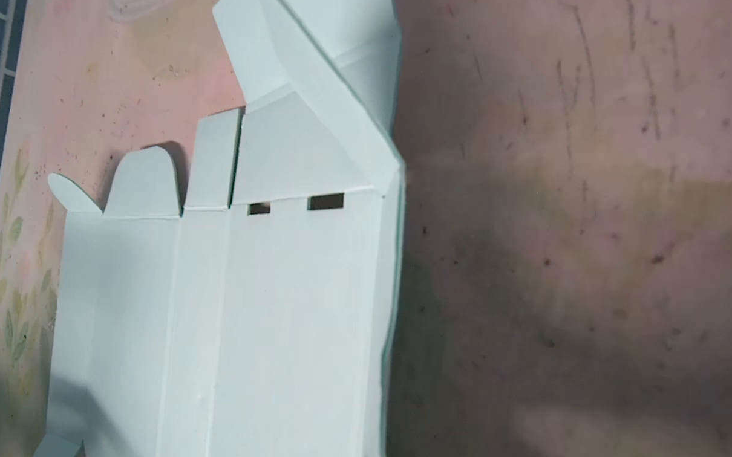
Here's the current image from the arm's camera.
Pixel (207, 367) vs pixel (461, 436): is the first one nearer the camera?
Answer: no
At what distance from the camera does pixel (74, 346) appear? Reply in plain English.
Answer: Judging by eye, pixel (74, 346) is 290 millimeters from the camera.
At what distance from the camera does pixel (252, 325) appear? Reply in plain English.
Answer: The scene depth at pixel (252, 325) is 165 millimeters.
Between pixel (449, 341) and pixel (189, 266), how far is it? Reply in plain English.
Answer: Going straight from pixel (189, 266) to pixel (449, 341) covers 144 millimeters.
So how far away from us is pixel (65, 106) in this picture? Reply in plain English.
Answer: The scene depth at pixel (65, 106) is 384 millimeters.
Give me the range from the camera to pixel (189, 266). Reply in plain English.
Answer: From the lens, pixel (189, 266) is about 206 millimeters away.
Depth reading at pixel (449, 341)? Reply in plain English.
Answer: Measured from the camera, pixel (449, 341) is 120 millimeters away.
